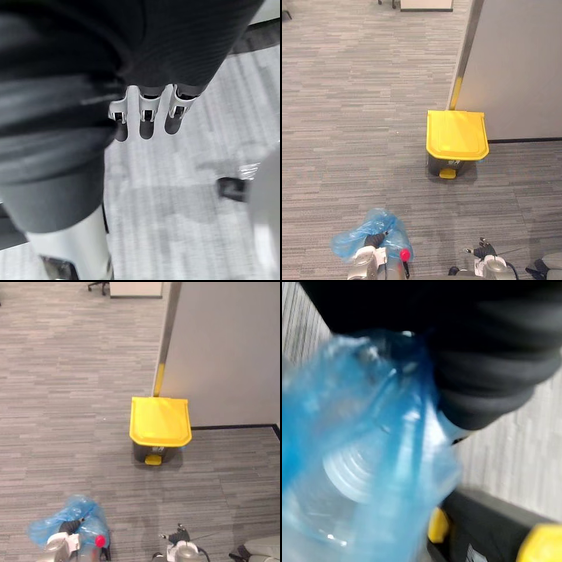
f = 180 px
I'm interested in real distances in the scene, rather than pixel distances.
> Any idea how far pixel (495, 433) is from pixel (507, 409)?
89.1cm
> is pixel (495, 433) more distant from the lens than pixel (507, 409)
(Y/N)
Y
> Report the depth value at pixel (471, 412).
6.6cm
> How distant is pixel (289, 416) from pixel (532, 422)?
117.6cm
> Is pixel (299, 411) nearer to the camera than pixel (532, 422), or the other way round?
pixel (299, 411)
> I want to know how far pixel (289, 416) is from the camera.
8.1cm
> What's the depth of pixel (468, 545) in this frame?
52.2cm
